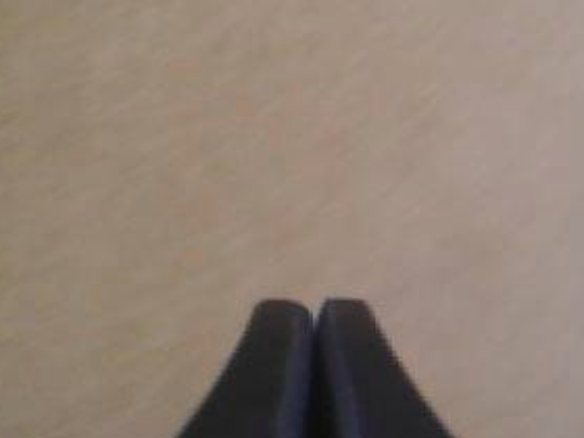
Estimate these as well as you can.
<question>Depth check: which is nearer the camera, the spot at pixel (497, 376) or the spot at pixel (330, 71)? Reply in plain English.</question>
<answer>Depth-wise, of the spot at pixel (497, 376) and the spot at pixel (330, 71), the nearer is the spot at pixel (497, 376).</answer>
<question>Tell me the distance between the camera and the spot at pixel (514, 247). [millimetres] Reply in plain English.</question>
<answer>From where the picture was taken, the spot at pixel (514, 247) is about 278 mm away.</answer>
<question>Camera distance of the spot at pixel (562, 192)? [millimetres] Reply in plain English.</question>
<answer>The spot at pixel (562, 192) appears at a camera distance of 287 mm.</answer>
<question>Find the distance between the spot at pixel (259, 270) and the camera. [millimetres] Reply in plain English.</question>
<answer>Measured from the camera, the spot at pixel (259, 270) is 275 mm away.</answer>
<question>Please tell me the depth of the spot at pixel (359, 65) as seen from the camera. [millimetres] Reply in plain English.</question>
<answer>In this image, the depth of the spot at pixel (359, 65) is roughly 308 mm.</answer>
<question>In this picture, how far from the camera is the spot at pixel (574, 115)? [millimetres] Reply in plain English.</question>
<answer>Looking through the camera, the spot at pixel (574, 115) is about 300 mm away.</answer>
